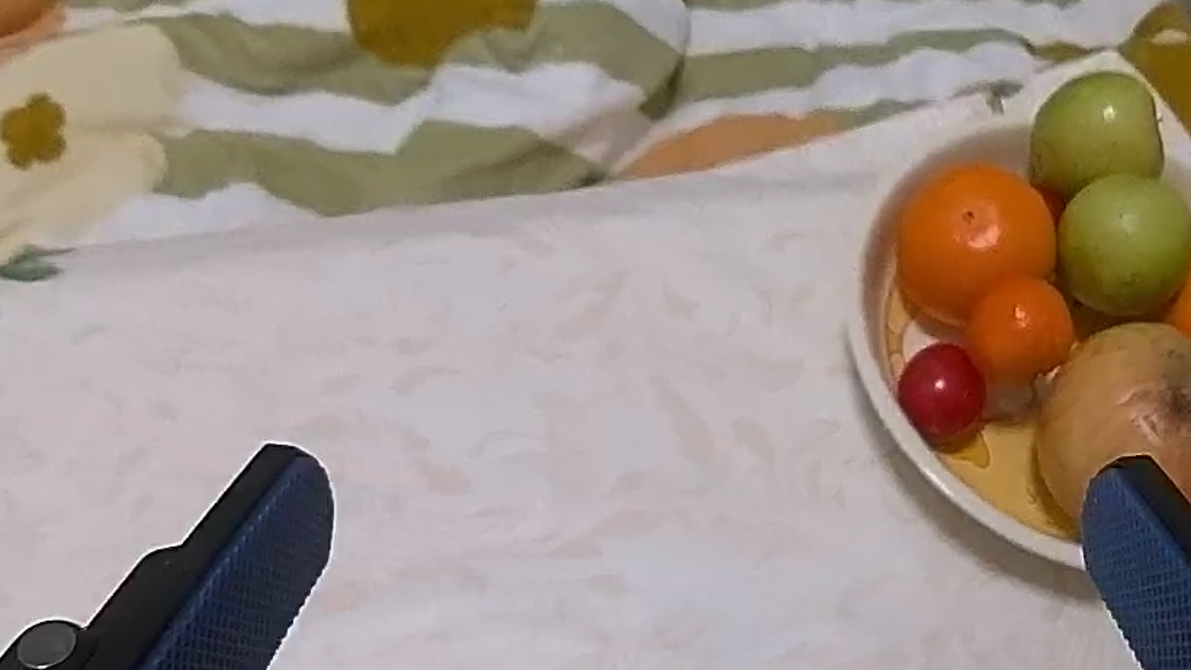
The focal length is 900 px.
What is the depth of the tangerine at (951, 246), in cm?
32.2
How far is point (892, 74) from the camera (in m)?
0.65
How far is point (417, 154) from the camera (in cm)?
55.6
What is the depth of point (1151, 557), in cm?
8.8
